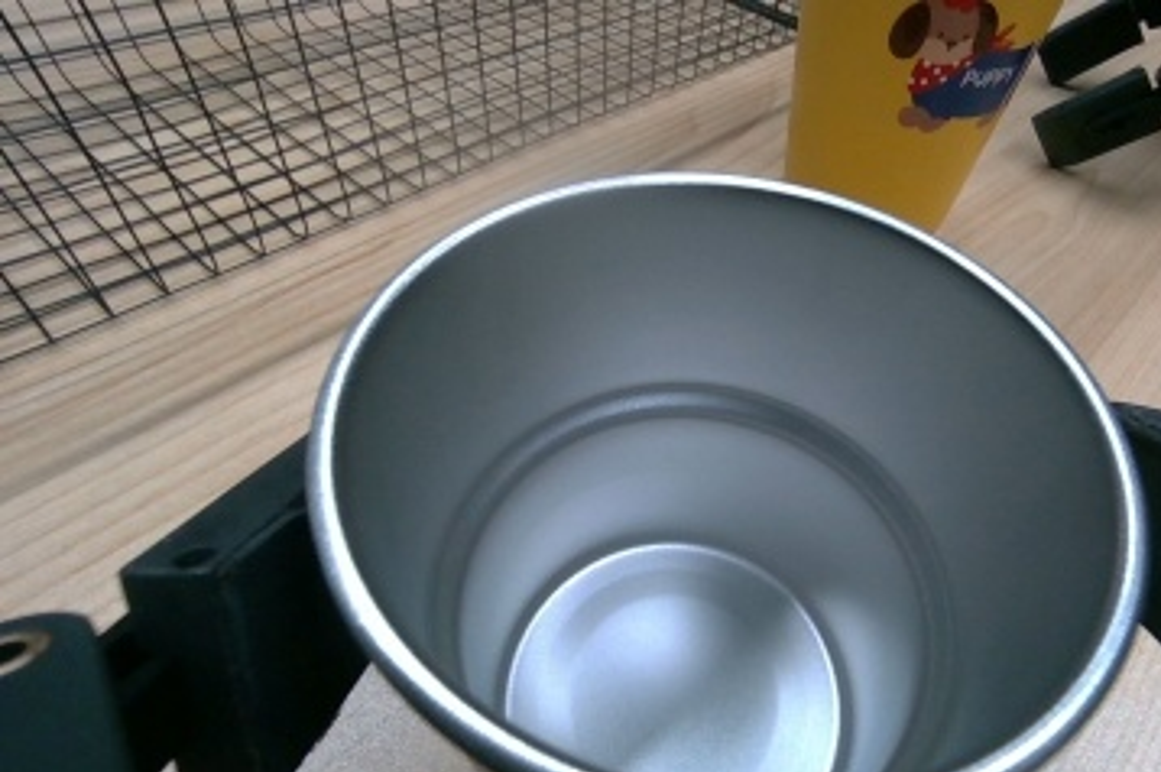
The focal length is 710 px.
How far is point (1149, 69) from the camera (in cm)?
36.0
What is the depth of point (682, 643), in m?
0.11
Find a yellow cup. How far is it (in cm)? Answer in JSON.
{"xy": [909, 63], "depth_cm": 18.7}
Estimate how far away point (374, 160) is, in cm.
24.0
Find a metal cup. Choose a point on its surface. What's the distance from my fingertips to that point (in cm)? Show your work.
Where the fingertips would meet: pixel (747, 436), depth ≈ 11.4 cm
Metal cup: pixel (728, 520), depth ≈ 10.8 cm
Forward = object depth - fingertip depth = 10.8 - 11.4 = -0.6 cm
Right of the fingertips ≈ -0.3 cm
Down from the fingertips ≈ 1.3 cm
Distance = √(forward² + right² + down²) = √((-0.6)² + (-0.3)² + 1.3²) = 1.5 cm
